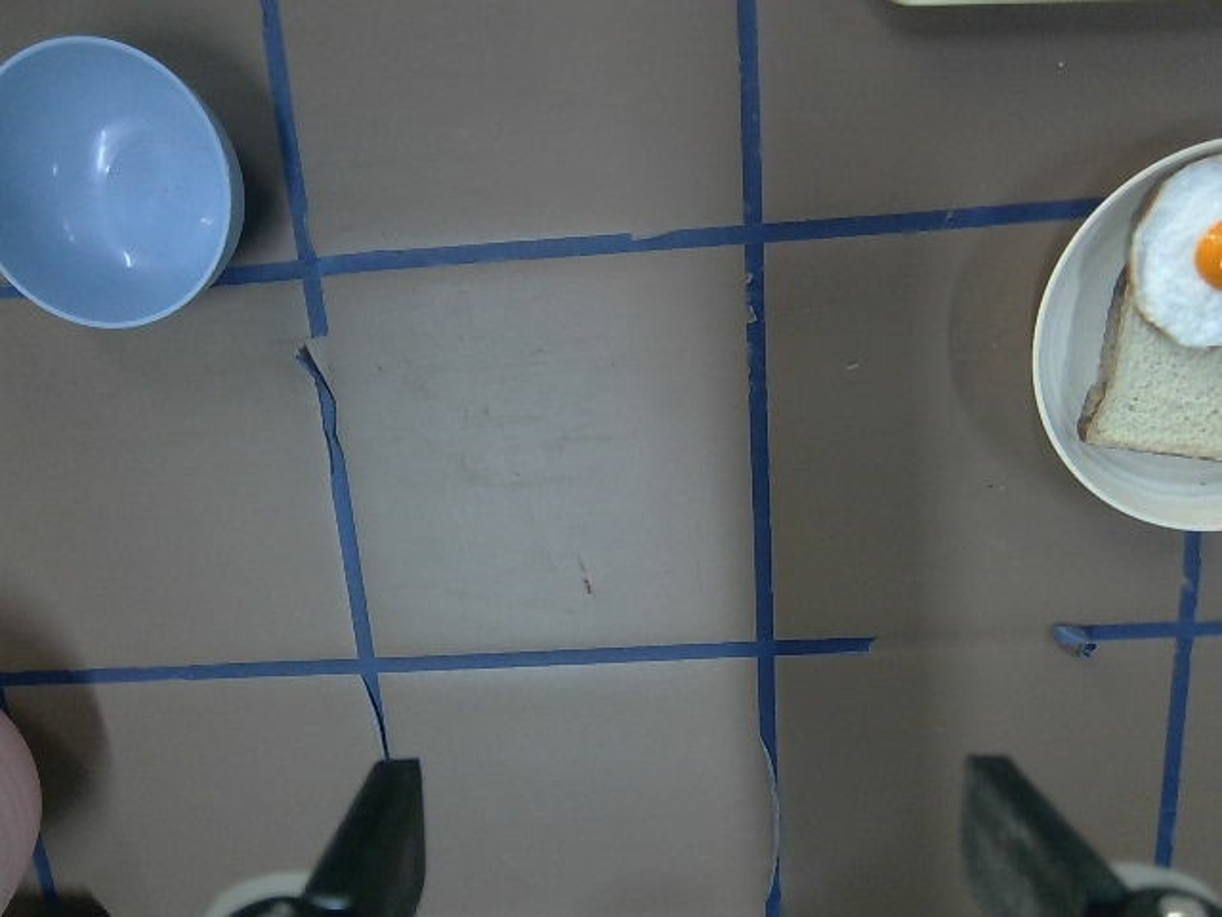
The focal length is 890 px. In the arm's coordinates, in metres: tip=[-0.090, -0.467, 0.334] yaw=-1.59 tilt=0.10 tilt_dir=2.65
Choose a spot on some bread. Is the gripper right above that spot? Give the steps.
Bread: at (1156, 396)
Spot straight below the gripper: (670, 442)
Error right in the image ≈ 0.250 m
Error up in the image ≈ 0.025 m
Image right, in the arm's axes = (cos(yaw), sin(yaw)) = (cos(-1.59), sin(-1.59)) = (-0.019, -1.000)
Image up, in the arm's axes = (-sin(yaw), cos(yaw)) = (1.000, -0.019)
Move = error right * image right + error up * image up = 0.250 * (-0.019, -1.000) + 0.025 * (1.000, -0.019) = (0.020, -0.250) m
Goal = tip + move = (-0.090, -0.467) + (0.020, -0.250) = (-0.070, -0.717) m
Distance to move = sqrt(0.020^2 + (-0.250)^2) = 0.251 m
Lined up (within 0.02 m)? 0.251 >= 0.02, so no
